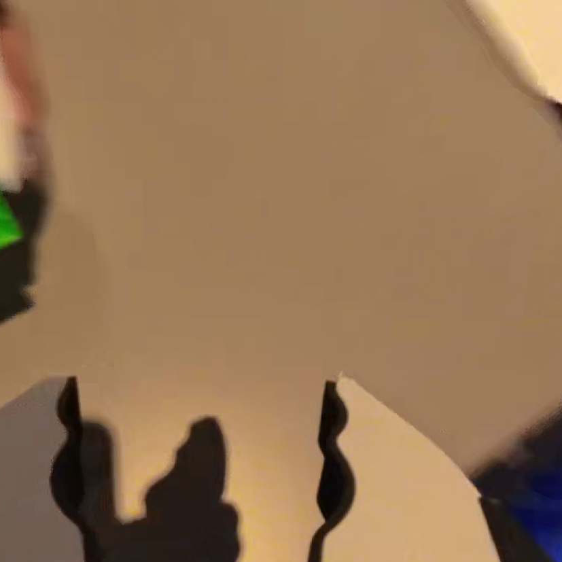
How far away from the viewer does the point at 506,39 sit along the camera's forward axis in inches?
16.23

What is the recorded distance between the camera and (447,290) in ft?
1.101

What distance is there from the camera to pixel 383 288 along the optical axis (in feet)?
1.073

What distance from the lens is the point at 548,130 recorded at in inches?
15.62

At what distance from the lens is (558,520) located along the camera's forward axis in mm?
238

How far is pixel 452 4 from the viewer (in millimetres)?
418

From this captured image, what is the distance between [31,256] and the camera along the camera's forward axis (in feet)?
0.936
